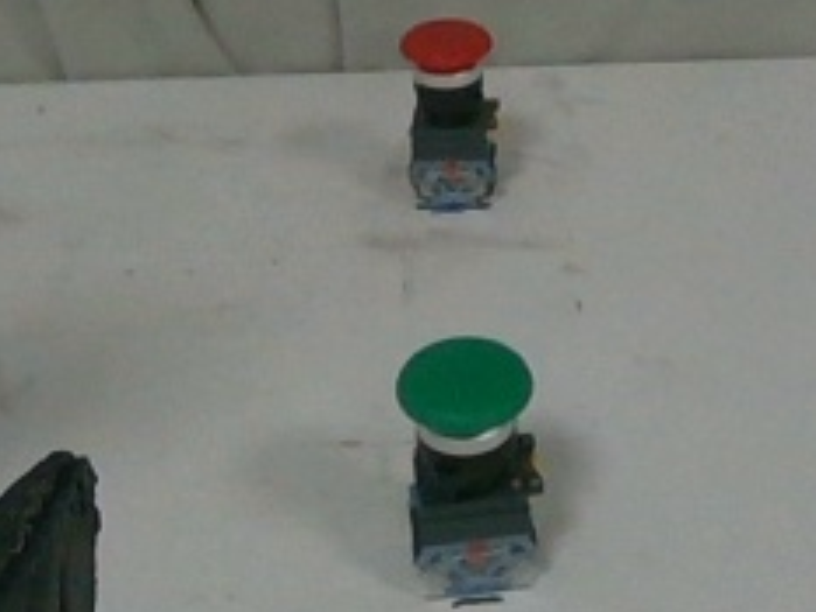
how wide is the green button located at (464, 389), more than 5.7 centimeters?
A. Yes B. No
B. No

